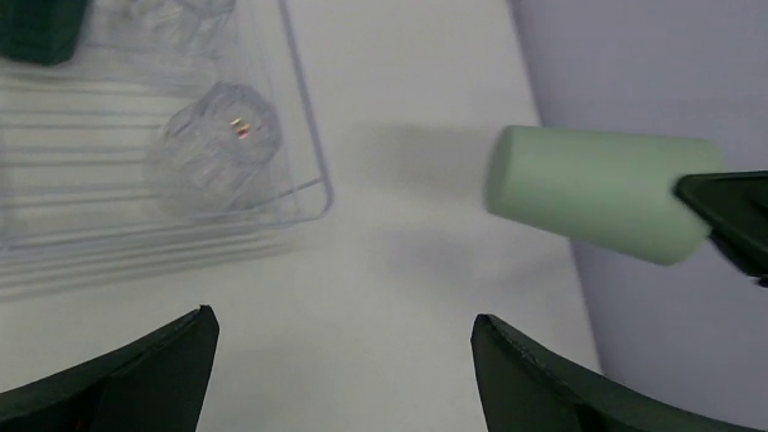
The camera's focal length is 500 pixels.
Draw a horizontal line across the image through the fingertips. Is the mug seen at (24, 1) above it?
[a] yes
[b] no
a
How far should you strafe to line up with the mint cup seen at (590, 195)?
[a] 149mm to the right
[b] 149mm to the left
a
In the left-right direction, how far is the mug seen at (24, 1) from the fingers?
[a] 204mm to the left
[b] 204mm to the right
a
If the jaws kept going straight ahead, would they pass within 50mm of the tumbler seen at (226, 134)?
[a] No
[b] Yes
a
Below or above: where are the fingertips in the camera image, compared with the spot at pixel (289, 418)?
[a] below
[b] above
b
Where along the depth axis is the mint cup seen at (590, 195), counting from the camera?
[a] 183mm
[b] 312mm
b
